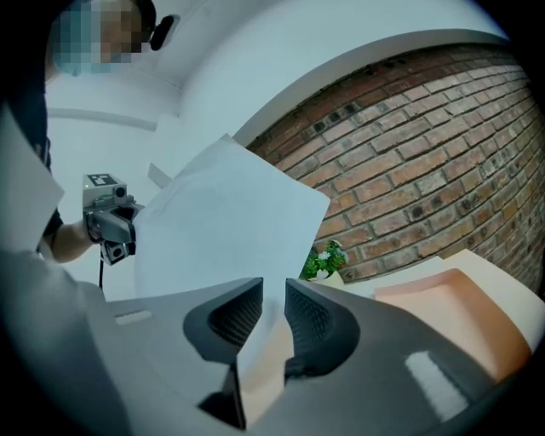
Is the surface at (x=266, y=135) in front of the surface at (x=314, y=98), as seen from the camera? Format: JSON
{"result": false}
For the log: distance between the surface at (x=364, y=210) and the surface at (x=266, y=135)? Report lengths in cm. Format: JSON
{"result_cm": 51.8}
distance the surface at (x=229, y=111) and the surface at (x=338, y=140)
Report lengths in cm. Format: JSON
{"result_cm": 47.9}
